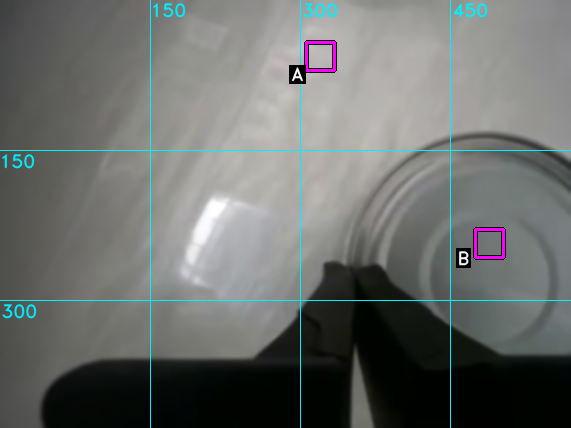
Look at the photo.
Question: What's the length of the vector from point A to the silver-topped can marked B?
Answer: About 8.6 cm, straight-line.

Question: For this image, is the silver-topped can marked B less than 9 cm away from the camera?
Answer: Nope.

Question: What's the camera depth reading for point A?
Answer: Roughly 13.5 cm from the viewpoint.

